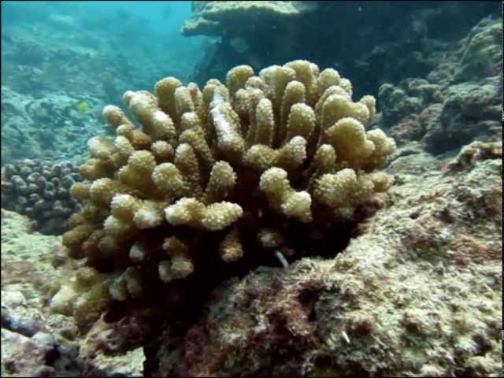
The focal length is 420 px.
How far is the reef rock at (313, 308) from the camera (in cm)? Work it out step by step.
Endpoints: (157, 352), (501, 350)
True size: about 25.4 cm
Size in pixels = sqrt((501 - 157)^2 + (352 - 350)^2) = 344 px
Depth = focal length * true size / size in pixels = 420 * 25.4 / 344 = 31.0 cm
